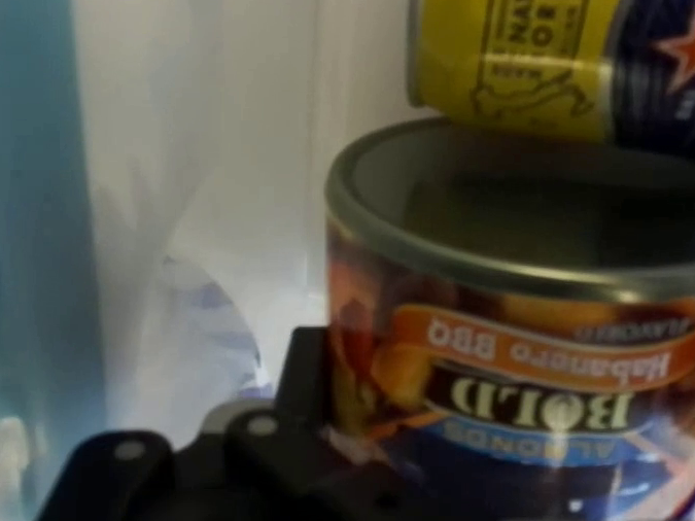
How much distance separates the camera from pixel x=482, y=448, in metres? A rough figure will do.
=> 0.12 m.
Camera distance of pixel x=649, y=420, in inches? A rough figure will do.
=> Looks like 5 in.
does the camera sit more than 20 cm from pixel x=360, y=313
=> No.
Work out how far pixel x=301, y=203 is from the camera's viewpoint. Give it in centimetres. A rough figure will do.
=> Roughly 21 cm.
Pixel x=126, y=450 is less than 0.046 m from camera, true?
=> No.
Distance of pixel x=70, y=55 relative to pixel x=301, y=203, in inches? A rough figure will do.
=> About 3 in.
